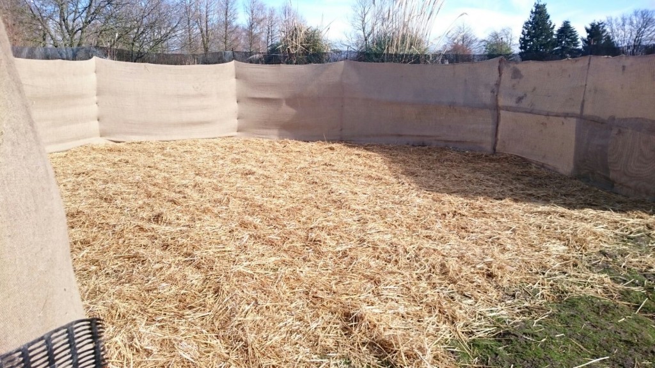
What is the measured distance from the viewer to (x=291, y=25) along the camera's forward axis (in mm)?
9734

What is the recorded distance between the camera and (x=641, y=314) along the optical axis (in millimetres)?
2717

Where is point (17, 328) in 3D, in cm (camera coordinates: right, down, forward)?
(-113, 53, 159)

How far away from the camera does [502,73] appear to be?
728cm

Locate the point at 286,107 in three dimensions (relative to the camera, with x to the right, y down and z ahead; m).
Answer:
(-0.84, -1.60, 9.02)

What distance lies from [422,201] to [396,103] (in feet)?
13.3

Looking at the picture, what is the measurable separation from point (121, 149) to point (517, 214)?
6.34m

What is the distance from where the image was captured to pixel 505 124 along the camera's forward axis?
23.7 feet

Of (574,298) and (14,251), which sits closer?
(14,251)

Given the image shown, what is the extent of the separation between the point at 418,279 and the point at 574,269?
48.4 inches

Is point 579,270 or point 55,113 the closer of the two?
point 579,270

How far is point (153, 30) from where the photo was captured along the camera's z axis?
57.3ft

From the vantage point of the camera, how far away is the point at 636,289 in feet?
9.90

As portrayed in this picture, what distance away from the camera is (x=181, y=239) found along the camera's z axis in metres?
3.64

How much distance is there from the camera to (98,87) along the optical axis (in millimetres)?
7797

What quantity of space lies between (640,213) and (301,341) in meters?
3.94

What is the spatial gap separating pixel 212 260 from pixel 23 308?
1722 millimetres

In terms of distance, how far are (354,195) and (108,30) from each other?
14863 millimetres

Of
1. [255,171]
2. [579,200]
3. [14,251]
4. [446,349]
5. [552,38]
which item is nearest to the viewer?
[14,251]

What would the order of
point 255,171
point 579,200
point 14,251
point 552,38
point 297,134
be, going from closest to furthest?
point 14,251
point 579,200
point 255,171
point 297,134
point 552,38

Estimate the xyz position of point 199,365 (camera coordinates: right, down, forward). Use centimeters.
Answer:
(-64, 92, 220)

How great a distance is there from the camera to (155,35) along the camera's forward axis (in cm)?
1764
